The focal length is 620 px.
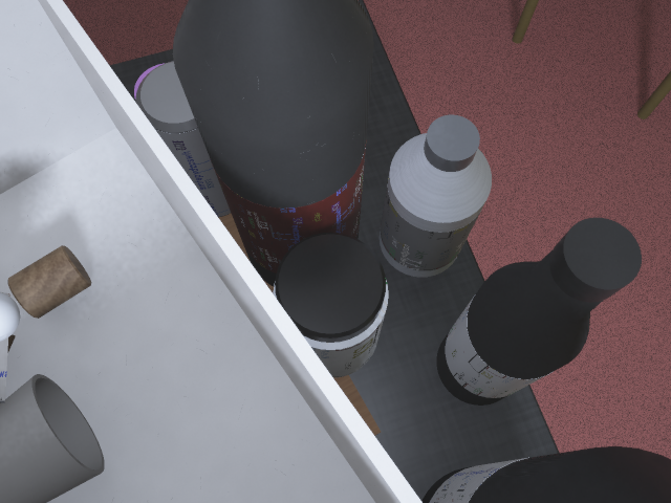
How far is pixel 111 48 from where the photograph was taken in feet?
5.473

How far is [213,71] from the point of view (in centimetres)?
24.6

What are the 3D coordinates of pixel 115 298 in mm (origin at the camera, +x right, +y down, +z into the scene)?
(-167, 36, 472)

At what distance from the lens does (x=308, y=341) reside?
1.161 feet

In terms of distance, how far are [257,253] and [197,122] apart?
0.464ft

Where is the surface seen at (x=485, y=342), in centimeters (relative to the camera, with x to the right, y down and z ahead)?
(7.8, 4.7, 32.2)

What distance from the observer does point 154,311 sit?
468 mm

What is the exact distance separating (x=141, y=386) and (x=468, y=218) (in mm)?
260

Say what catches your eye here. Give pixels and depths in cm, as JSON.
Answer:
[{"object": "bottle", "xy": [536, 313], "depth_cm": 28.4}, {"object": "jar", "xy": [334, 298], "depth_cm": 34.4}, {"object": "cylinder", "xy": [48, 282], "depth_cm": 44.1}]

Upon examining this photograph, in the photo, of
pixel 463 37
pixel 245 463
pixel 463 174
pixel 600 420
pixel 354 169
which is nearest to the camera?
pixel 354 169

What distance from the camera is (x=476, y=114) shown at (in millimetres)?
1590

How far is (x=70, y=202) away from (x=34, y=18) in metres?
0.153

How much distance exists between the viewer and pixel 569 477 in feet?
0.661

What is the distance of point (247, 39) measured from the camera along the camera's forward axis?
23.1cm

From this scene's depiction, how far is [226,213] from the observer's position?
489 millimetres

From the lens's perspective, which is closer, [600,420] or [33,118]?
[33,118]

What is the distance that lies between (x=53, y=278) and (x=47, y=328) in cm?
4.7

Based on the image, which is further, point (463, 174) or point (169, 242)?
point (169, 242)
